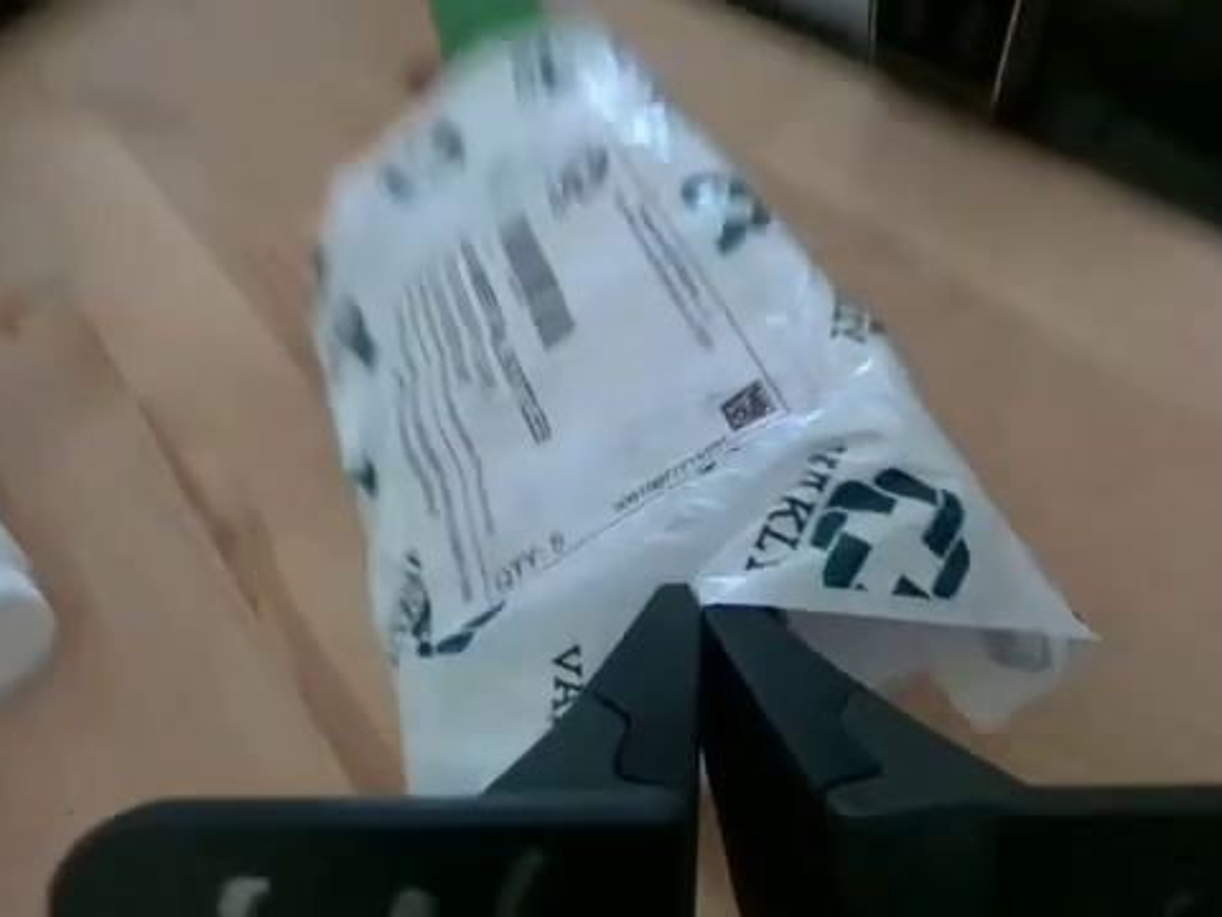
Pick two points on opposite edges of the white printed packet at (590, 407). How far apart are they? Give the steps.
Physical span ~ 11.5 cm
Edge pixels: (341, 460), (891, 344)
Apparent span = sqrt((891 - 341)**2 + (460 - 344)**2) = 562 px
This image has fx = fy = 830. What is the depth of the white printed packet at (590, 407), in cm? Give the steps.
Depth = focal length * physical span / apparent span = 830 * 11.5 / 562 = 17.0 cm
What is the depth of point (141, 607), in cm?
21.8
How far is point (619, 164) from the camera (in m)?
0.177
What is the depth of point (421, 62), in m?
0.305
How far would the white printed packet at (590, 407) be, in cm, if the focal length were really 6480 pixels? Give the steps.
Depth = focal length * physical span / apparent span = 6480 * 11.5 / 562 = 132.6 cm
